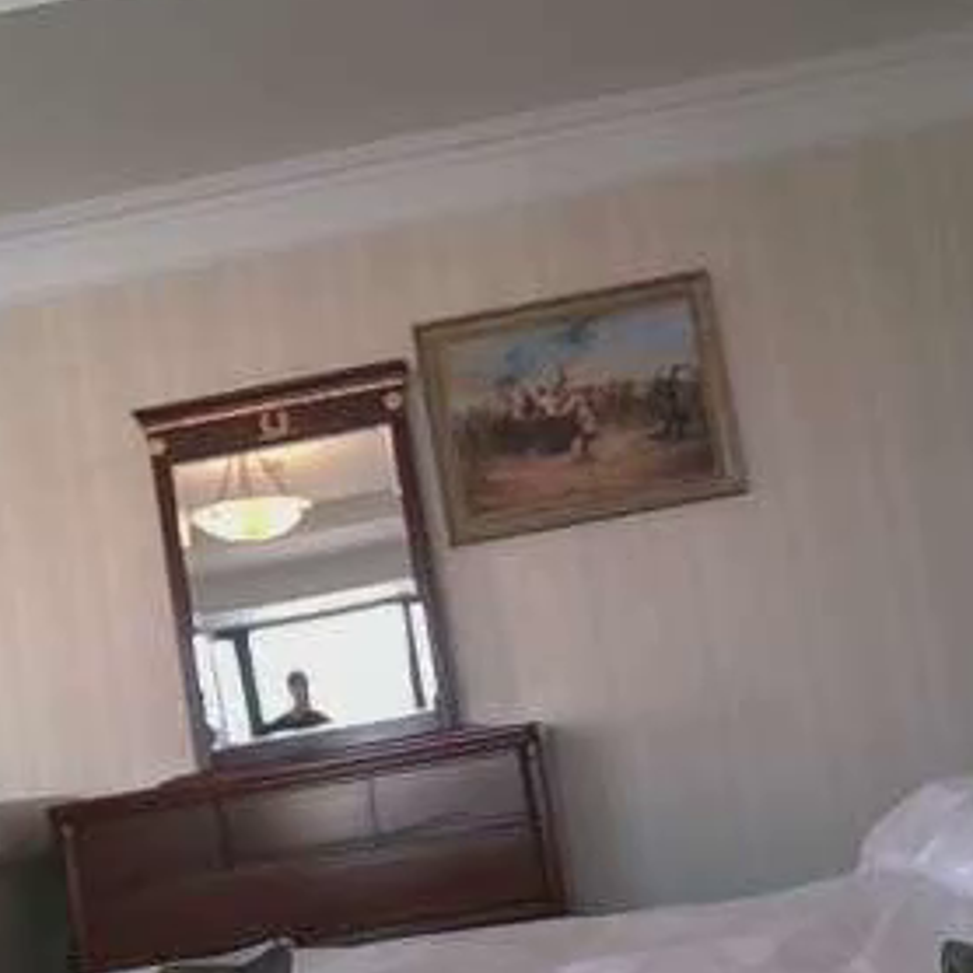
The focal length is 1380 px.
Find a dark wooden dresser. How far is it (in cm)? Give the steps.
Location: (404, 834)
Opposite edges: (66, 884), (548, 816)
Size in the image = sqrt((548 - 66)^2 + (884 - 816)^2) = 487 px
True size: about 112.6 cm
Distance = focal length * true size / size in the image = 1380 * 112.6 / 487 = 319.1 cm
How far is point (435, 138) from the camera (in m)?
3.665
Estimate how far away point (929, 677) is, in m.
3.523
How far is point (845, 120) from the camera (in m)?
3.625
